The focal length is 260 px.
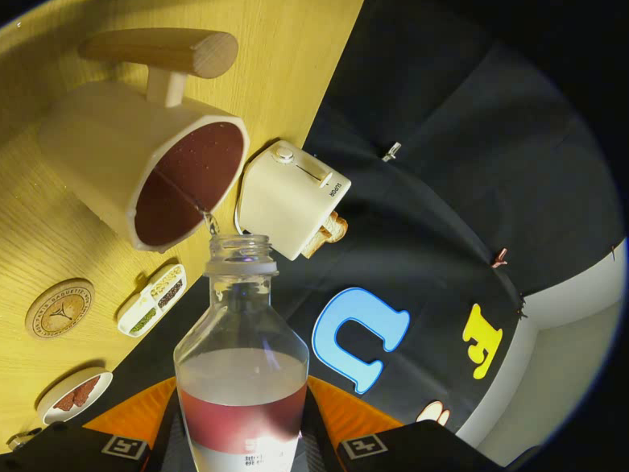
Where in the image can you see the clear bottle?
(242, 370)

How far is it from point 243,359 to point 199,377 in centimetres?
2.1

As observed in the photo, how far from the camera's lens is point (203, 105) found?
0.329 feet

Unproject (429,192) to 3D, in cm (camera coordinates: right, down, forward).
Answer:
(52.7, -23.4, 110.1)

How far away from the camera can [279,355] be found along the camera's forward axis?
95mm

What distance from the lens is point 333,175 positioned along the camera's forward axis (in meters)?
0.457

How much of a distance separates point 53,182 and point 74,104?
71 mm

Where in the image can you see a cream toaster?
(288,199)

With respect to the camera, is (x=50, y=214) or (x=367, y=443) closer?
(x=367, y=443)

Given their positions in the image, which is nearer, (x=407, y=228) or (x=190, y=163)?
(x=190, y=163)

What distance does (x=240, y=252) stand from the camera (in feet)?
0.344

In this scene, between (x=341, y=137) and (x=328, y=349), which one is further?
(x=341, y=137)

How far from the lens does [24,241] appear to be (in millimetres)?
98

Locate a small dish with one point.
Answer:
[74, 395]

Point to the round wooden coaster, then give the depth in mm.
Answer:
[59, 308], 148 mm

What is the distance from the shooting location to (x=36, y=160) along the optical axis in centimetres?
8.8

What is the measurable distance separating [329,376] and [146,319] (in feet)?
1.850

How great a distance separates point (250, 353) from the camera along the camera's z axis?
9.0 cm

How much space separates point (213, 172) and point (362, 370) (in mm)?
784

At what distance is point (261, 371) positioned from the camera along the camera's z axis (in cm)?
8.7

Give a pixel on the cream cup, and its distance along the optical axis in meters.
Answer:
(144, 173), 0.076 meters

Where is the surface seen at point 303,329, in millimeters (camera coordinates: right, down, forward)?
(-23, 300, 702)
